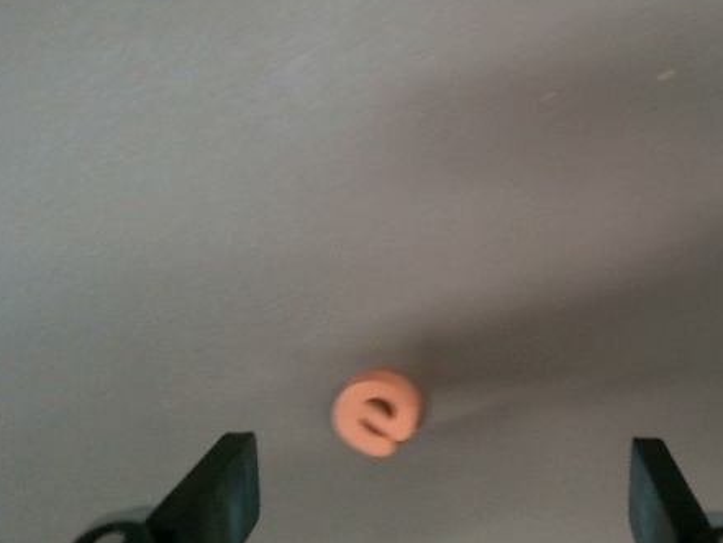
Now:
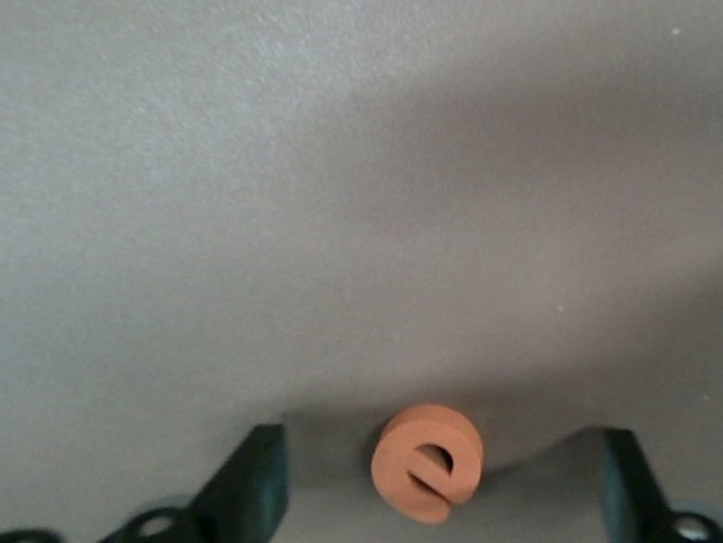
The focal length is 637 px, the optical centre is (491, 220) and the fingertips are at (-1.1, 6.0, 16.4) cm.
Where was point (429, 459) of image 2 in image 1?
[375, 410]
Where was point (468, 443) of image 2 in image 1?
[407, 397]
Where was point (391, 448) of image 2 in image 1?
[344, 402]
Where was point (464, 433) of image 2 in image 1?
[405, 390]
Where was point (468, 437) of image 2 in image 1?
[408, 392]
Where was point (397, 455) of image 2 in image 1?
[349, 407]
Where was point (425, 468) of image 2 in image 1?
[371, 416]
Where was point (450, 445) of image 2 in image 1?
[392, 399]
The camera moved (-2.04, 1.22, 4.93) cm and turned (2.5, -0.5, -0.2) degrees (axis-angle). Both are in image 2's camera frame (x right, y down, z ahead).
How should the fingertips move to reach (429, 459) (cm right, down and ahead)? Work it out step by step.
Same point in image 1: (375, 410)
Lens distortion: small
Corrected for the turn = (375, 410) rotated by (-2.5, 0.5, 0.2) degrees = (378, 440)
Shift in x = 378 - 429 = -51 px
Pixels from centre = 378 - 491 = -113 px
Depth = (focal length * move right - pixels from centre * move ahead) / shift = (637 * (-2.04) - (-113) * 4.93) / (-51) = (-1299.48 - (-557.09)) / (-51) = -742.39 / (-51) = 14.6 cm
Right of the camera = (x - centre x) * depth / focal length = (429 - 491) * 14.6 / 637 = -1.4 cm
Down from the camera = (y - centre y) * depth / focal length = (459 - 220) * 14.6 / 637 = 5.5 cm
Offset = (right, down, depth) - fingertips = (-1.4, 5.5, 14.6) - (-1.1, 6.0, 16.4) = (-0.3, -0.5, -1.8) cm
Would the fingertips close on that exact spot? yes
